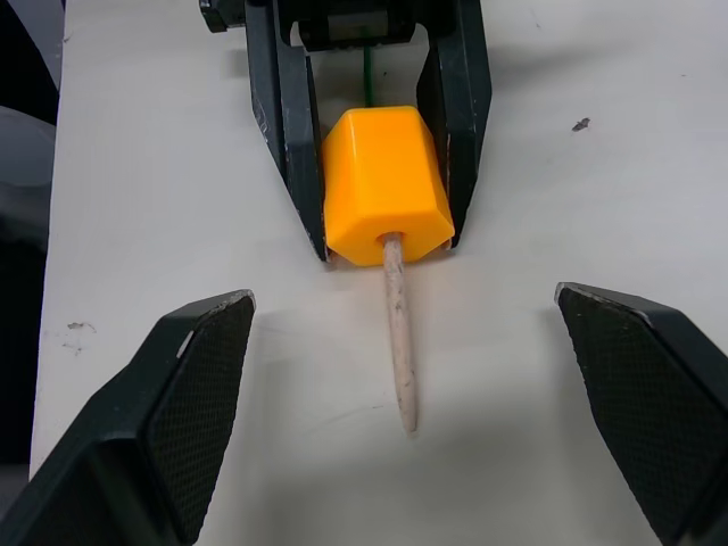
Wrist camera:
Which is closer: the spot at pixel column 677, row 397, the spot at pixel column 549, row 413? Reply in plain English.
The closer one is the spot at pixel column 677, row 397.
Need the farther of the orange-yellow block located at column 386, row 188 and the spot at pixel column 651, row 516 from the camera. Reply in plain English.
The orange-yellow block located at column 386, row 188, by depth.
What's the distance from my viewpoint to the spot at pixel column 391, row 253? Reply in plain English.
Roughly 10.4 cm.
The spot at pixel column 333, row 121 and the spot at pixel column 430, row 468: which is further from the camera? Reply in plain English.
It would be the spot at pixel column 333, row 121.
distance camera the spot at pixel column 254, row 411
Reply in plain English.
Roughly 10.4 cm from the viewpoint.
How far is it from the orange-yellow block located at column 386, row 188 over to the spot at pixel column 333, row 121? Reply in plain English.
About 4.8 cm.
